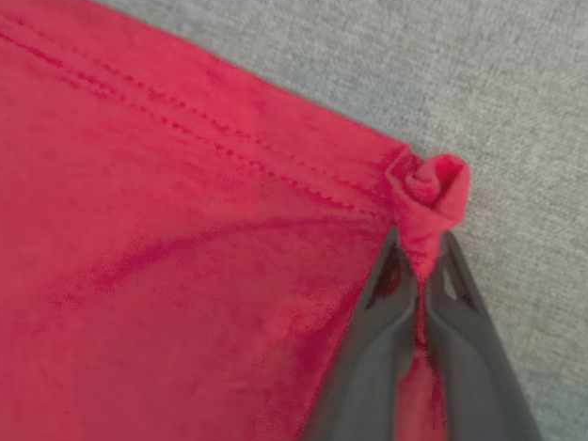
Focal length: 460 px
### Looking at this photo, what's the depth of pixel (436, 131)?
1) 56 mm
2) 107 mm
2

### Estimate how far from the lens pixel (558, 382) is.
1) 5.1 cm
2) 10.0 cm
2

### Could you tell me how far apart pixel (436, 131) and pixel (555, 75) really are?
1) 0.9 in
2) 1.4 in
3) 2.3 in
2

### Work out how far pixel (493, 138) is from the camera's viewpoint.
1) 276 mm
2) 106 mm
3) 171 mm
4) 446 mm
2

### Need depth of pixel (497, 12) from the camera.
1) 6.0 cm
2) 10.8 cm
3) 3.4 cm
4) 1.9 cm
2

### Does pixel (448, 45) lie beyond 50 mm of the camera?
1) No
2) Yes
2

